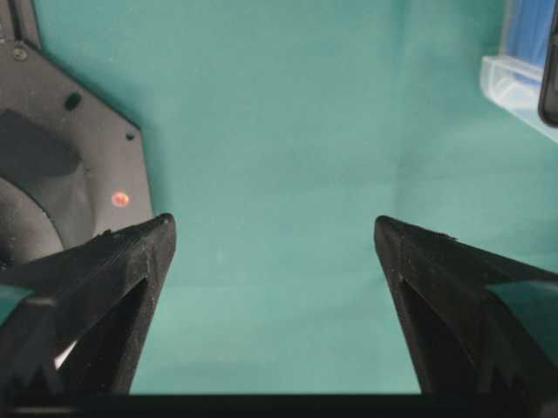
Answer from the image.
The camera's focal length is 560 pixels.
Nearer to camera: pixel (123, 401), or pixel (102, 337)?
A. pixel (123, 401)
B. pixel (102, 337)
A
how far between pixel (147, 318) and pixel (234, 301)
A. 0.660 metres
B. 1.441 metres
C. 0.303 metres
C
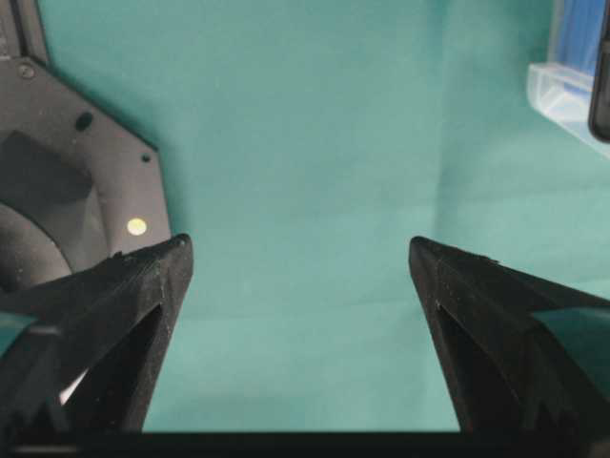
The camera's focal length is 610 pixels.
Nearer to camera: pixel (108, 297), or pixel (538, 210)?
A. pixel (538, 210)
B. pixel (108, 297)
B
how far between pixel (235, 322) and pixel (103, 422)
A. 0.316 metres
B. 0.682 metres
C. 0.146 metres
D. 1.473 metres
A
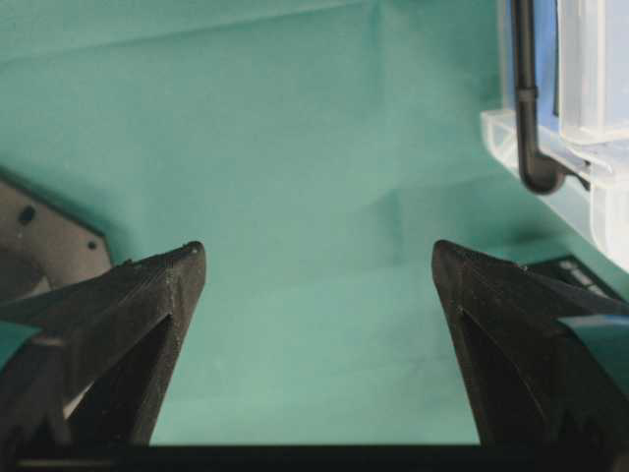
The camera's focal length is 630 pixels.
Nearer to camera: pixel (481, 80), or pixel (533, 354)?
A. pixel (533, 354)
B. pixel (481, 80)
A
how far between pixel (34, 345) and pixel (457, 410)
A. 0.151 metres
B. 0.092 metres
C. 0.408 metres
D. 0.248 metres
C
